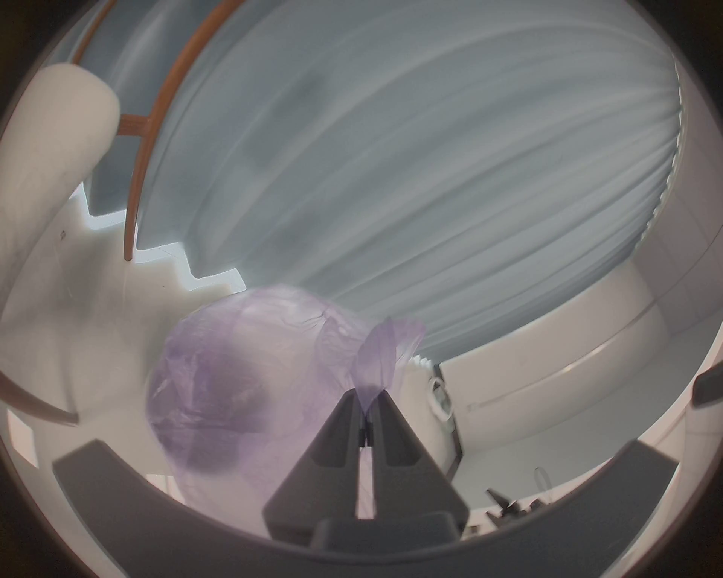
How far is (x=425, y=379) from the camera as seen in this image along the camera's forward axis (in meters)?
1.805

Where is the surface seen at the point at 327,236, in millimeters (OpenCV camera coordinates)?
(-96, -147, 518)

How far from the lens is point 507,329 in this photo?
64.96 inches

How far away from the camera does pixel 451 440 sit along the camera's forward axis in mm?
1677

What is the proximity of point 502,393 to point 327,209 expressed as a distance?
2.398 m

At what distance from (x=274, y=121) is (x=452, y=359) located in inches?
96.20

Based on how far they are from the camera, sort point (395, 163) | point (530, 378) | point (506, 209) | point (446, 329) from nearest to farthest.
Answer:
point (395, 163)
point (506, 209)
point (446, 329)
point (530, 378)

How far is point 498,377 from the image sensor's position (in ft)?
5.731

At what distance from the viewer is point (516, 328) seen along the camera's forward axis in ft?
5.600

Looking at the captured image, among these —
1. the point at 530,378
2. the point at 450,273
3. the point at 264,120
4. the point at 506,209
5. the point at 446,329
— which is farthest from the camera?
the point at 530,378

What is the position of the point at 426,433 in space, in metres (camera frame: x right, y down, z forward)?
(0.527, 1.170, 1.328)

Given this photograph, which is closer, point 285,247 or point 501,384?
point 285,247

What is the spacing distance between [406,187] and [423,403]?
172.4cm

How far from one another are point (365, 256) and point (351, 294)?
0.543ft

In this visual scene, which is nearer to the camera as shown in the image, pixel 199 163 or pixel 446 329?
pixel 199 163

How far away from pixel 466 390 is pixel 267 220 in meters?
2.399

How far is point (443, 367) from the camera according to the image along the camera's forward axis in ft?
6.897

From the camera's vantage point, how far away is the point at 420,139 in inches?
13.65

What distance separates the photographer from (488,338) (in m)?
1.727

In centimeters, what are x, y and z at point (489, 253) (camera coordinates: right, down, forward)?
(48.8, -13.9, 66.0)

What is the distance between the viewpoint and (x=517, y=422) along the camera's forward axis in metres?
1.477

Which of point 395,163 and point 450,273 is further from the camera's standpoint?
point 450,273

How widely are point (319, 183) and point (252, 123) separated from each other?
19.1 cm
